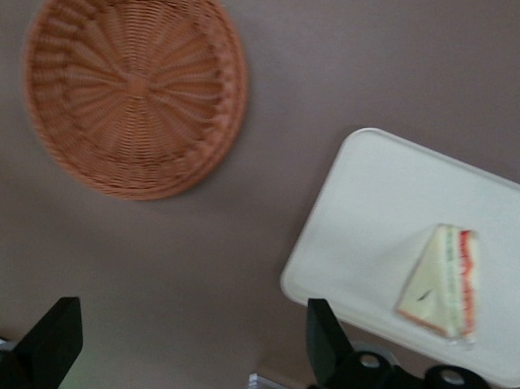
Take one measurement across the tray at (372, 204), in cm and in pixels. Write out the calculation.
Actual span ≈ 26.9 cm
Edges: (402, 344), (474, 167)
Span in pixels = √((474 - 402)² + (344 - 167)²) = 191 px
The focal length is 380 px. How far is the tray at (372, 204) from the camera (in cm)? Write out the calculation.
Distance = focal length · actual span / span in pixels = 380 · 26.9 / 191 = 53.5 cm
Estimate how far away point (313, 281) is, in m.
0.549
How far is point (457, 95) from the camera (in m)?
0.478
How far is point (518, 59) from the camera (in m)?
0.461
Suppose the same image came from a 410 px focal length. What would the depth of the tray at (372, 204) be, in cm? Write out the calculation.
Distance = focal length · actual span / span in pixels = 410 · 26.9 / 191 = 57.7 cm
